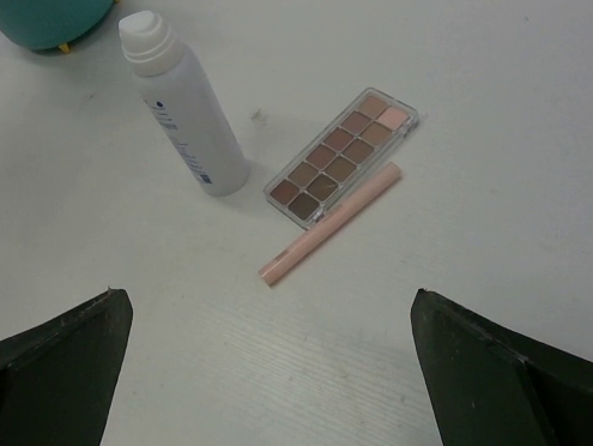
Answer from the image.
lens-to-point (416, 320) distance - 146 mm
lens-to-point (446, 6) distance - 438 mm
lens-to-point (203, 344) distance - 324 mm
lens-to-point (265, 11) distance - 485 mm
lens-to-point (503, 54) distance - 397 mm
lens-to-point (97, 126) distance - 454 mm
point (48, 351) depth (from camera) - 92 mm
